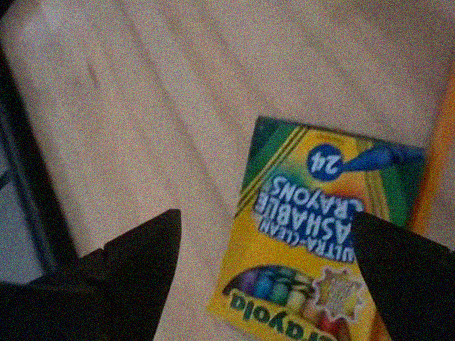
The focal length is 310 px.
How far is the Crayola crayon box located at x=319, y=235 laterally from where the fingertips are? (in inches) Just about 0.7 inches to the right.
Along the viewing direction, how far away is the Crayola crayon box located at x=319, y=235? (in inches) About 4.6 inches.
